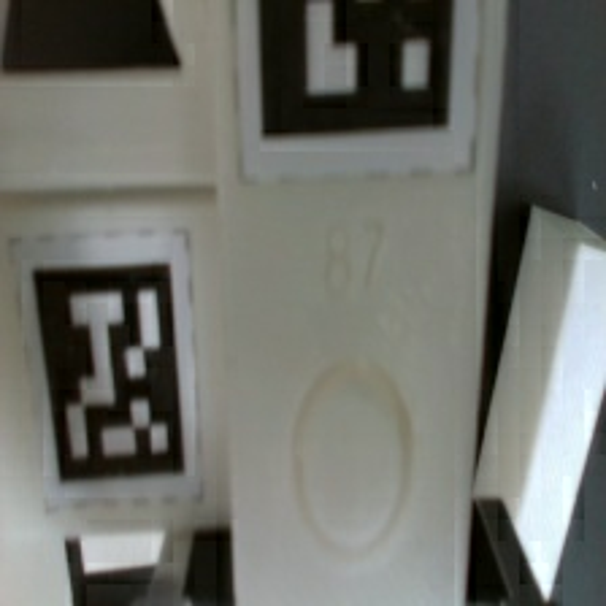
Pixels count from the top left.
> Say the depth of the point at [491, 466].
About 179 mm.
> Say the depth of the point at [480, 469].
About 187 mm.
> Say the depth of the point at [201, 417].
About 69 mm.
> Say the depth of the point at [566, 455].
About 155 mm.
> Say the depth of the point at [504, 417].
About 173 mm.
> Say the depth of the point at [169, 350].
About 67 mm.
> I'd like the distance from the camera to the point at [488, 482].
About 180 mm.
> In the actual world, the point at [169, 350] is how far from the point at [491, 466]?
About 153 mm.
